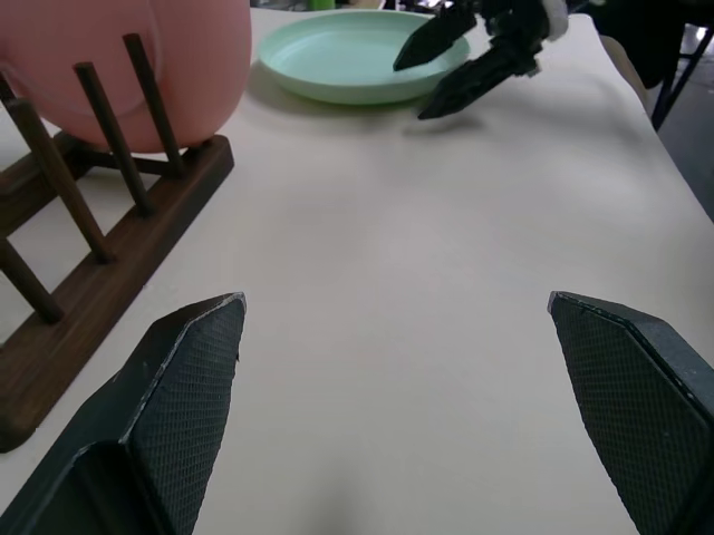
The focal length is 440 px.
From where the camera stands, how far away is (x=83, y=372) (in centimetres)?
18.8

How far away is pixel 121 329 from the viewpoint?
0.672ft

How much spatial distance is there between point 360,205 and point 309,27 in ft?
1.045

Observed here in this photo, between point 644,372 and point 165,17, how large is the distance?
0.783 ft

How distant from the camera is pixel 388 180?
0.946ft

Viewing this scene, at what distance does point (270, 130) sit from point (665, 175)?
282mm

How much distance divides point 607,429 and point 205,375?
2.89 inches

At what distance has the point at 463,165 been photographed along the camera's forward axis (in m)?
0.299

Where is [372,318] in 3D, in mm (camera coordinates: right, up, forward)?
(7, -22, 206)

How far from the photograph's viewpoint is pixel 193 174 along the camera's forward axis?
0.270m

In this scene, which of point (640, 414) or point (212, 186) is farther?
point (212, 186)

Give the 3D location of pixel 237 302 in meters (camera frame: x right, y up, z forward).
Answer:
(-0.027, -0.007, 0.098)

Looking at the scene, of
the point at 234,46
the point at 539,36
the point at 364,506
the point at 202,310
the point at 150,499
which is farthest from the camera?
the point at 539,36

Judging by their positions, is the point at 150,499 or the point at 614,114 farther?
the point at 614,114

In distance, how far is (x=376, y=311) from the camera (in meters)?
0.209

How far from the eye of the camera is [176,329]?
75 millimetres

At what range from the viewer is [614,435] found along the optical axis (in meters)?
0.077

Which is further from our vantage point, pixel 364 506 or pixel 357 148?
pixel 357 148

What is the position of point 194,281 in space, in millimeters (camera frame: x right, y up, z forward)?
(-83, -5, 226)

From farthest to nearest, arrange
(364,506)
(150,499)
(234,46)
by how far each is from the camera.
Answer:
(234,46) > (364,506) > (150,499)

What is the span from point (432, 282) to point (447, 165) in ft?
0.372

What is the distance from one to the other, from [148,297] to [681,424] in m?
0.217

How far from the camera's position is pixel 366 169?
298 mm
